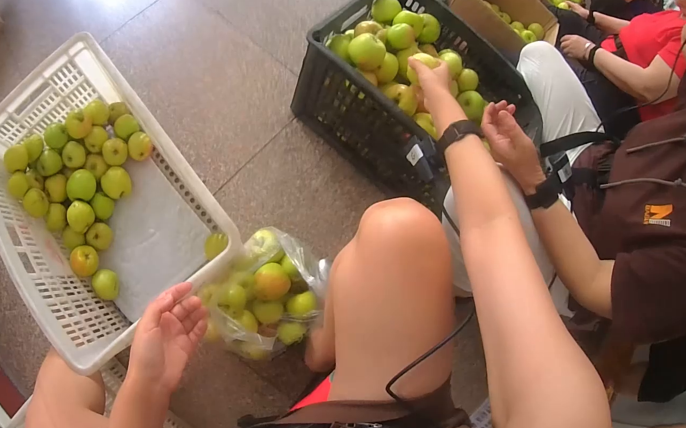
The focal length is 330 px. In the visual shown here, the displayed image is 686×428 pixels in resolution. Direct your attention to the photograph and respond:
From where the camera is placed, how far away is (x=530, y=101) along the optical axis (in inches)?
26.27

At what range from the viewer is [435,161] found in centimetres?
41.2

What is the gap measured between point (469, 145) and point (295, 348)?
1.831 ft

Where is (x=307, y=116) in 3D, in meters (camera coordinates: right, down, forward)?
(-0.084, -0.235, 0.762)

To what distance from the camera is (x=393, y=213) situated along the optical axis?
0.344m

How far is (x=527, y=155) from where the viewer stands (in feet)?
1.283

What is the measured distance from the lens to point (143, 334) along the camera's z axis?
0.254 meters

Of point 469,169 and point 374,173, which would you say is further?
point 374,173

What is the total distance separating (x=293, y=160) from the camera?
2.498 ft

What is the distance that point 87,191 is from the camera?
53.9 centimetres

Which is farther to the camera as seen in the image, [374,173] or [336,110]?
[374,173]

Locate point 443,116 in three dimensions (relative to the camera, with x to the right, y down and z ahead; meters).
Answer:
(0.142, -0.130, 0.425)

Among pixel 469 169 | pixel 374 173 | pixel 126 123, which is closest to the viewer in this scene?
pixel 469 169

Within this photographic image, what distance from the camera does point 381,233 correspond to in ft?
1.122

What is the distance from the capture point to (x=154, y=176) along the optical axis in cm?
65.4

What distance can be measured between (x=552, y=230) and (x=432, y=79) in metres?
0.287

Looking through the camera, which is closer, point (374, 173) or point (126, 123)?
point (126, 123)

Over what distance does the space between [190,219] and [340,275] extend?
1.485 feet

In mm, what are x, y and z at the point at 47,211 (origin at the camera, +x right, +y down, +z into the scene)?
(-609, 24, 478)

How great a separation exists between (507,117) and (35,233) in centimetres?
84.9

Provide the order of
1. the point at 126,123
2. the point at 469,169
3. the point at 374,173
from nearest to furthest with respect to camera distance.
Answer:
the point at 469,169 → the point at 126,123 → the point at 374,173

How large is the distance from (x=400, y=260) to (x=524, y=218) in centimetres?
23.2

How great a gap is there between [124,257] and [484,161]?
2.342 feet
